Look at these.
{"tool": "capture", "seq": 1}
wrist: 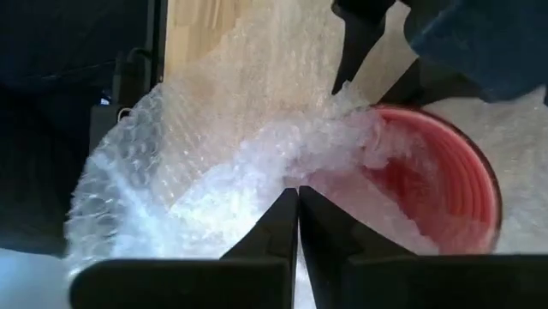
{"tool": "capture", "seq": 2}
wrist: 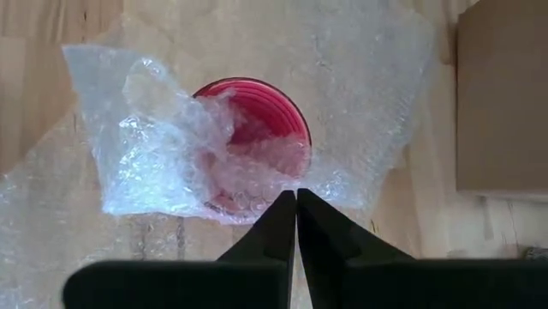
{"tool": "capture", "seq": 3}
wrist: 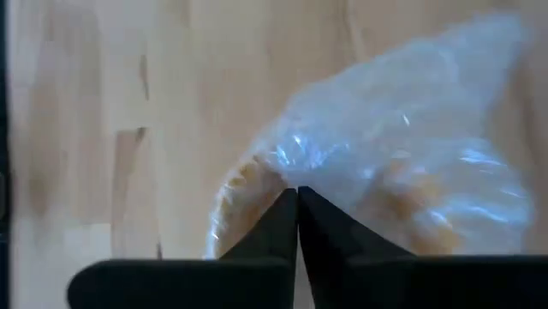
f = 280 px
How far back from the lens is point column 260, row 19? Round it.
I'd say 22 centimetres.
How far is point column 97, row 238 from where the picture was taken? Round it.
It's roughly 22 centimetres from the lens.
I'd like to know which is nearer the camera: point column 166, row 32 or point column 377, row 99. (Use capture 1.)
Closer: point column 377, row 99
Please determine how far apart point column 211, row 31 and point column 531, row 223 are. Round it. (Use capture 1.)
28 centimetres
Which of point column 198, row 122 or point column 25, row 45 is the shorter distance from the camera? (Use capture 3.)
It looks like point column 198, row 122 is nearer.
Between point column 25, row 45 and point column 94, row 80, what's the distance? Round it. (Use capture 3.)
roughly 8 centimetres
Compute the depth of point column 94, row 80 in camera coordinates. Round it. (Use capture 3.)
Looks like 24 centimetres.
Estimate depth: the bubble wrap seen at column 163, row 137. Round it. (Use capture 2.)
That's 15 centimetres.
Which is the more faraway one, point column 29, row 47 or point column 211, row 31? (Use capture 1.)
Point column 29, row 47 is farther.
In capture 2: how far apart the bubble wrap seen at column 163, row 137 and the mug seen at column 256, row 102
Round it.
Close to 7 centimetres.
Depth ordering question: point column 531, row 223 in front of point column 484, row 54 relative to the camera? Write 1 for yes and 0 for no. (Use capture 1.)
0
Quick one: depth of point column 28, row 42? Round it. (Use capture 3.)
Somewhere near 25 centimetres.
